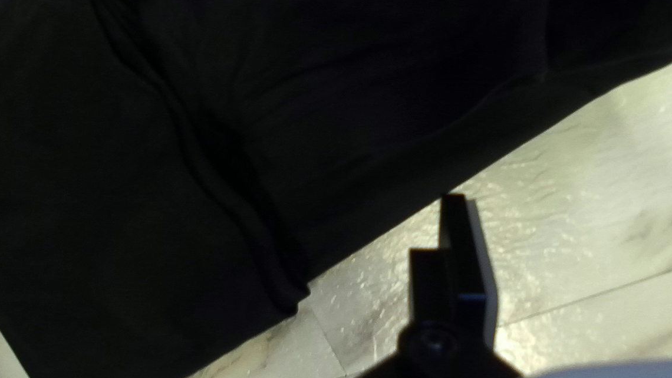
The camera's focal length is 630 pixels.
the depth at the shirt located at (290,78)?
It's 10.6in away.
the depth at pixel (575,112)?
It's 10.2in away.
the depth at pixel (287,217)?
It's 12.4in away.
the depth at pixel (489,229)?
It's 11.3in away.
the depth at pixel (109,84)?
It's 12.6in away.
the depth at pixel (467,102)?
It's 9.7in away.
